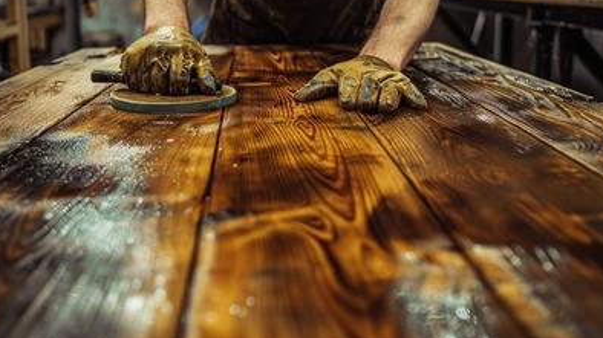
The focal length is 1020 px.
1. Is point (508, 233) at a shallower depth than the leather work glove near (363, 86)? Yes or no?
yes
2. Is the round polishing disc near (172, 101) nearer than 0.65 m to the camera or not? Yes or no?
no
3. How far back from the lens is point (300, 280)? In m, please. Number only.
0.917
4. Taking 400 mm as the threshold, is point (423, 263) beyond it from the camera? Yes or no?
yes
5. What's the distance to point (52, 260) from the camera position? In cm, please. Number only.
94.0
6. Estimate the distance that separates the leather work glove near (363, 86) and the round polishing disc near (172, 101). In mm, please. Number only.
258
